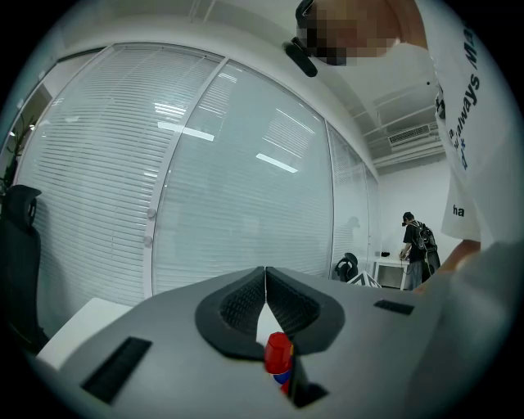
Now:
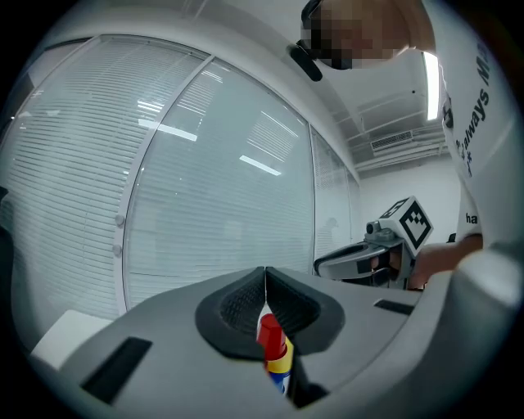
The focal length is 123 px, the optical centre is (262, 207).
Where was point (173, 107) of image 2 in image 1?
[195, 109]
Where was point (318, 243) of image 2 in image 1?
[336, 241]
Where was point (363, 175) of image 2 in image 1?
[381, 171]
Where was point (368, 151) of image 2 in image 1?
[386, 147]
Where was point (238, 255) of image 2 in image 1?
[258, 251]
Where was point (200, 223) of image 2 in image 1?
[222, 220]
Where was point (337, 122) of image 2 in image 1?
[353, 117]
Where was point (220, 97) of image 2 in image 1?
[236, 98]
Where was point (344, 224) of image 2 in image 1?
[362, 223]
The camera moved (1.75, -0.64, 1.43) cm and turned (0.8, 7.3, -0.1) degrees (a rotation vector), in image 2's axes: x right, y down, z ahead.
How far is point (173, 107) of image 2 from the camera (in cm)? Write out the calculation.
In image 1: (195, 109)
Lens distortion: too large to triangulate
Depth ≈ 39.3 cm
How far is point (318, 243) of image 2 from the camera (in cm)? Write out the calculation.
In image 1: (336, 241)
Lens distortion: too large to triangulate
Depth ≈ 92.0 cm
